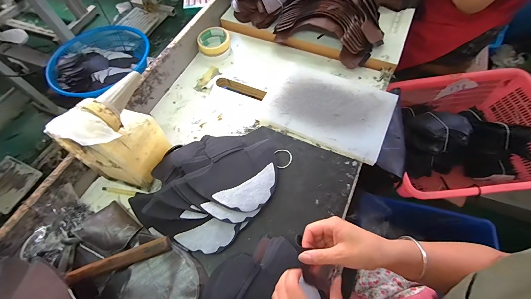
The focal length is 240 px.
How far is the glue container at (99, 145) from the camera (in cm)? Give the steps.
Endpoints: (45, 127), (153, 181)
Physical size ≈ 23.8 cm
Apparent size = sqrt((153 - 45)^2 + (181 - 127)^2) = 121 px
Depth = focal length * physical size / apparent size = 240 * 23.8 / 121 = 47.2 cm
